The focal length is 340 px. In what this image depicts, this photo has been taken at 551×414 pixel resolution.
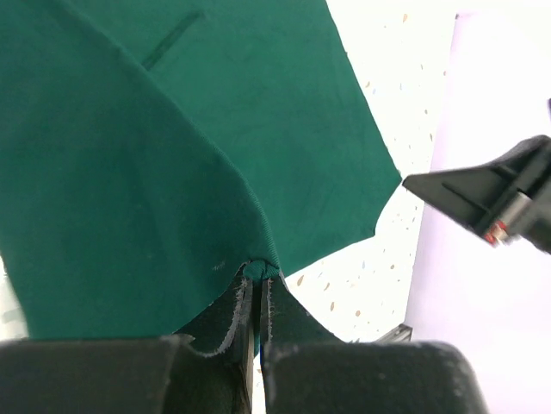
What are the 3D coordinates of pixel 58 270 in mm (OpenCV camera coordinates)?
(-139, 38, 207)

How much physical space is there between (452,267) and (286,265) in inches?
19.28

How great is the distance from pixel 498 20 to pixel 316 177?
555mm

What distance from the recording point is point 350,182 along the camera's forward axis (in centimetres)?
54.0

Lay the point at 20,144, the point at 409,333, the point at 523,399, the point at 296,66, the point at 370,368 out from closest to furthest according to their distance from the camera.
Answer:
1. the point at 370,368
2. the point at 20,144
3. the point at 296,66
4. the point at 523,399
5. the point at 409,333

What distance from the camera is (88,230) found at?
0.205 metres

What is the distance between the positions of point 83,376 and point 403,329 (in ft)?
2.967

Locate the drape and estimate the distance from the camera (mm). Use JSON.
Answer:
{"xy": [129, 172], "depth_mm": 201}

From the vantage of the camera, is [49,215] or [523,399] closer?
[49,215]

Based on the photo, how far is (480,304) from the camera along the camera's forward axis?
0.731 meters

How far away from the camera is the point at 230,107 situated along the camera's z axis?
35.0 centimetres

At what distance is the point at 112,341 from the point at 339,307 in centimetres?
59.6

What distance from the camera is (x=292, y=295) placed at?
0.102m

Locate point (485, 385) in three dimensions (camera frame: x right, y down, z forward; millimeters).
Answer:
(454, 390, 739)

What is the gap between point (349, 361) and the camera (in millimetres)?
32

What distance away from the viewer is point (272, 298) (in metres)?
0.098

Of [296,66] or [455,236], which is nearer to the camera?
[296,66]

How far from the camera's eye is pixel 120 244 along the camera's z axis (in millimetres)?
204
